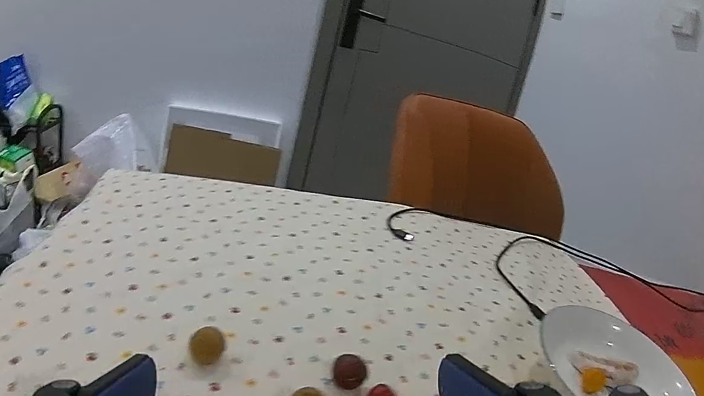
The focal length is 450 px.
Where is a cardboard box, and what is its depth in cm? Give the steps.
Position in the image: (195, 150)
Edge pixels: (168, 147), (277, 167)
Size in the image = √((277 − 168)² + (167 − 147)²) = 111 px
Actual size ≈ 44.5 cm
Distance = focal length × actual size / size in the image = 450 × 44.5 / 111 = 180.4 cm
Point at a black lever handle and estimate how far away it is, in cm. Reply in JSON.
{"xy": [356, 11], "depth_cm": 152.6}
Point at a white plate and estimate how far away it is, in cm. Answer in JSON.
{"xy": [570, 330], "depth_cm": 39.3}
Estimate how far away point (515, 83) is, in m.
1.664
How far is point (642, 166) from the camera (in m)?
0.989
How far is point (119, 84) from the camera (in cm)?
162.6
